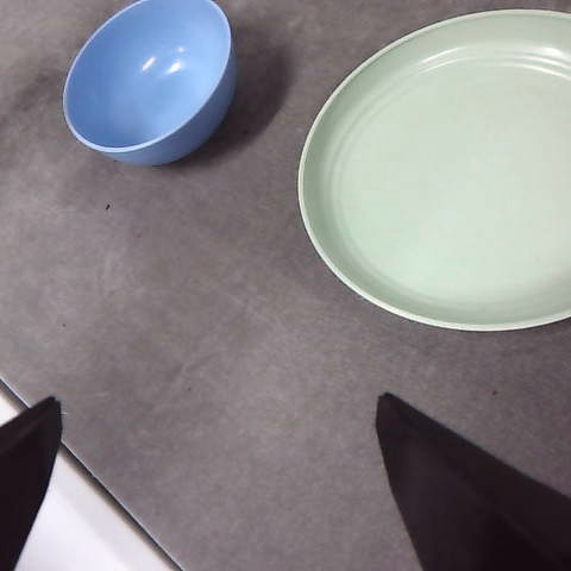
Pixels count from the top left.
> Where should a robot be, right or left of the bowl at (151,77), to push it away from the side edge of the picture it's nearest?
left
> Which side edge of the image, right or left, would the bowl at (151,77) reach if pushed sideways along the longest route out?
right
